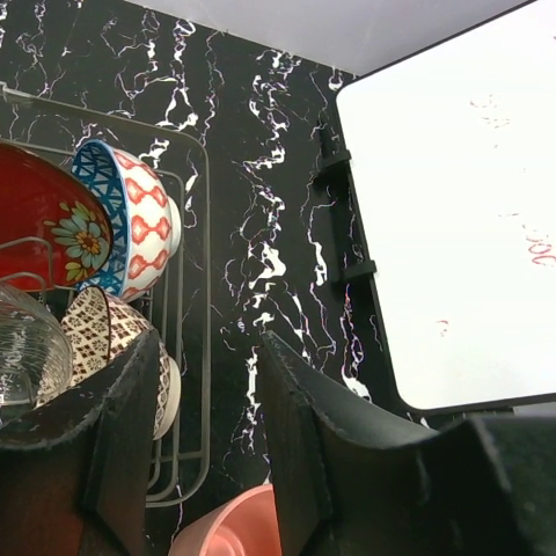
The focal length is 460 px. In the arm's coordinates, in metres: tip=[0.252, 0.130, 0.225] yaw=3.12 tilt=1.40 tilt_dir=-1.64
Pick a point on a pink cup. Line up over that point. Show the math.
Pink cup: pixel (241, 527)
Spot straight below the gripper: (136, 454)
Error right in the picture ≈ 0.050 m
Error up in the picture ≈ -0.050 m
Picture right, in the arm's axes = (cos(yaw), sin(yaw)) = (cos(3.12), sin(3.12)) = (-1.000, 0.022)
Picture up, in the arm's axes = (-sin(yaw), cos(yaw)) = (-0.022, -1.000)
Move = error right × picture right + error up × picture up = 0.050 × (-1.000, 0.022) + (-0.050) × (-0.022, -1.000) = (-0.049, 0.051) m
Target = tip + move = (0.252, 0.130) + (-0.049, 0.051) = (0.203, 0.181) m
Distance to move = √((-0.049)² + 0.051²) = 0.071 m
Lined up before moving (within 0.02 m)? 0.071 ≥ 0.02, so no
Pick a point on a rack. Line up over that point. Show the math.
Rack: pixel (172, 458)
Spot straight below the gripper: (136, 454)
Error right in the picture ≈ 0.026 m
Error up in the picture ≈ -0.001 m
Picture right, in the arm's axes = (cos(yaw), sin(yaw)) = (cos(3.12), sin(3.12)) = (-1.000, 0.022)
Picture up, in the arm's axes = (-sin(yaw), cos(yaw)) = (-0.022, -1.000)
Move = error right × picture right + error up × picture up = 0.026 × (-1.000, 0.022) + (-0.001) × (-0.022, -1.000) = (-0.026, 0.002) m
Target = tip + move = (0.252, 0.130) + (-0.026, 0.002) = (0.226, 0.132) m
Distance to move = √((-0.026)² + 0.002²) = 0.026 m
Lined up before moving (within 0.02 m)? 0.026 ≥ 0.02, so no
